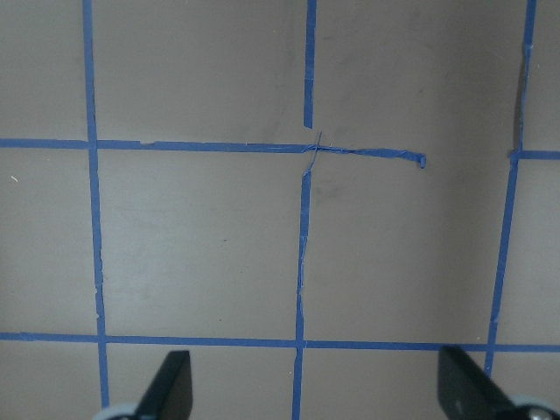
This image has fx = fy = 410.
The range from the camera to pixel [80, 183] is forty-seven centimetres.
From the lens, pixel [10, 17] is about forty-four centimetres away.
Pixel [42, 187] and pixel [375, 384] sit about forty-seven centimetres from each other.
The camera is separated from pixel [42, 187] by forty-seven centimetres.
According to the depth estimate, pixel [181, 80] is forty-five centimetres from the camera.
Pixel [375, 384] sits fifty-one centimetres from the camera.
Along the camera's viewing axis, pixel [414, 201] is forty-seven centimetres out.
